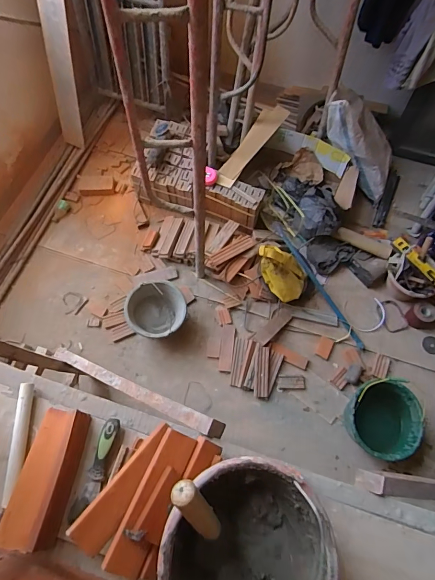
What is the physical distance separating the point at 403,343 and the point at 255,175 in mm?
1210

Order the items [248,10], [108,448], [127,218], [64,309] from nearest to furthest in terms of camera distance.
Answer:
[108,448], [248,10], [64,309], [127,218]

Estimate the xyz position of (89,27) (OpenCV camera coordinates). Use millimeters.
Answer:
(-710, -1454, 2081)

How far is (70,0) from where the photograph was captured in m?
2.02

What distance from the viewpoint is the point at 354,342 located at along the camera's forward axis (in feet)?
5.96

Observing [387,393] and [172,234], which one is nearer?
[387,393]

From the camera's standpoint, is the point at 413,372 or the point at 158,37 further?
the point at 158,37

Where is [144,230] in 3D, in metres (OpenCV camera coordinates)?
(-0.402, -0.326, 2.068)

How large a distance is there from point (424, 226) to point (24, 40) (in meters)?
2.21

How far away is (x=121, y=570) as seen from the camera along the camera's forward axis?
586mm

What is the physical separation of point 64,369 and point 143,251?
0.89 meters

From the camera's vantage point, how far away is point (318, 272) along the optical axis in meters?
1.99

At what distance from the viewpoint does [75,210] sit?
6.986 ft

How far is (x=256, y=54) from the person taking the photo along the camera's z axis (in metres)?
1.77

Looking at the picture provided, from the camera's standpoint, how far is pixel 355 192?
2.14 m

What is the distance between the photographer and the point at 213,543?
1.929ft

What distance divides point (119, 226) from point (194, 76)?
1290 millimetres

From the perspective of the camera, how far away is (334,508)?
696mm

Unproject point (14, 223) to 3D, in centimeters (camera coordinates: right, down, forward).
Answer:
(-112.4, -37.0, 208.1)

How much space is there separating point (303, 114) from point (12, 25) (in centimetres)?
159.0

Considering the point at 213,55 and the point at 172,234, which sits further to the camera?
the point at 172,234

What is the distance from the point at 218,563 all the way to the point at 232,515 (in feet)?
0.22

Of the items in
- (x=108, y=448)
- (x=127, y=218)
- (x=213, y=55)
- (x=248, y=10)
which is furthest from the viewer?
(x=127, y=218)
